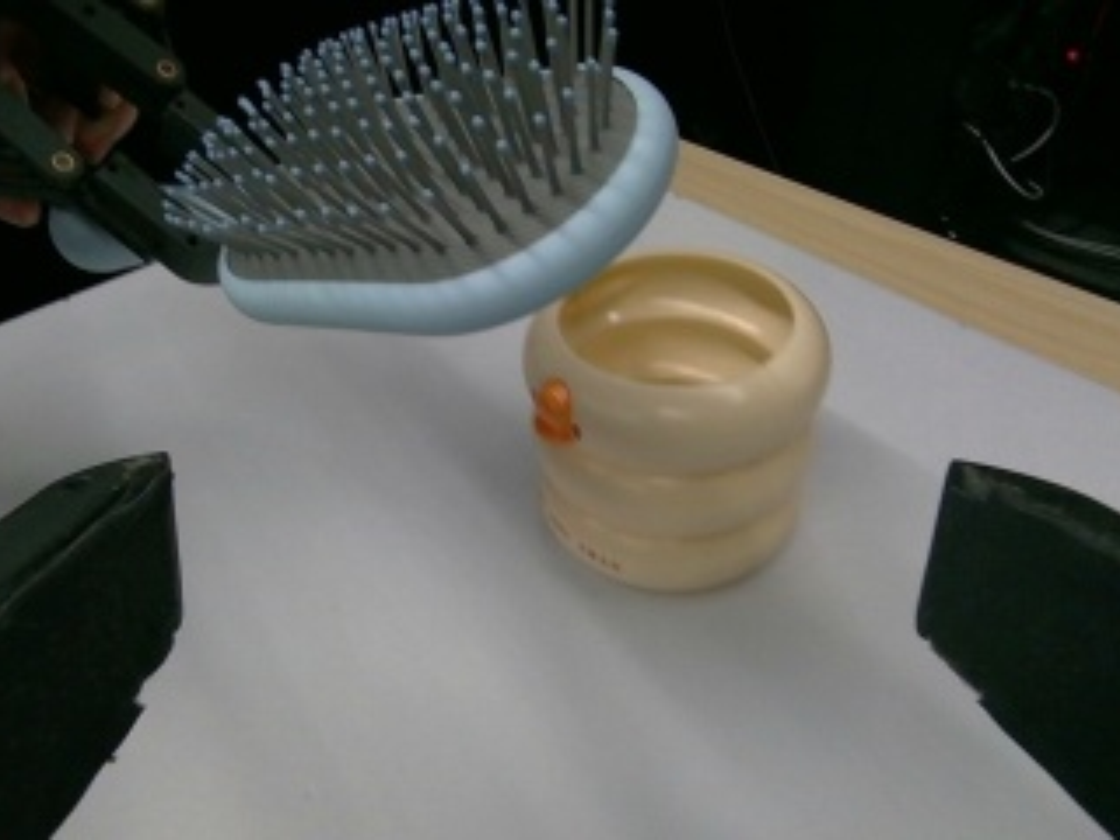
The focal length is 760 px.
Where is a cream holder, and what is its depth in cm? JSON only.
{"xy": [680, 355], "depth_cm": 30.9}
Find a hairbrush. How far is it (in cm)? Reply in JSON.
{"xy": [428, 180], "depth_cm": 14.0}
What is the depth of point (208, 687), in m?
0.29
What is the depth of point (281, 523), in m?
0.35
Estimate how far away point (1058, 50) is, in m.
1.36
